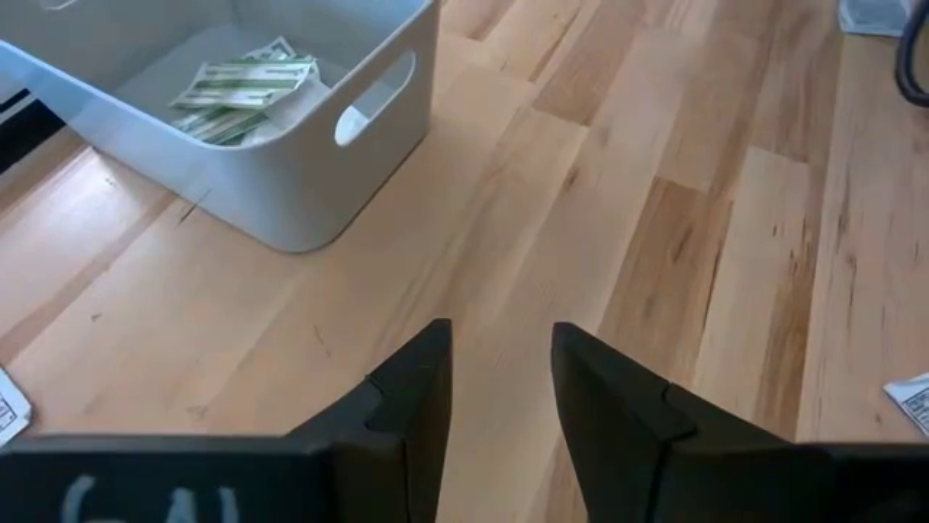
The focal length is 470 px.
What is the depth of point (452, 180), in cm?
25.7
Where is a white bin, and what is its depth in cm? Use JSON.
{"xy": [105, 55], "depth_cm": 26.8}
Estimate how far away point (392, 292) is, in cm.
22.2
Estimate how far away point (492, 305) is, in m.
0.22
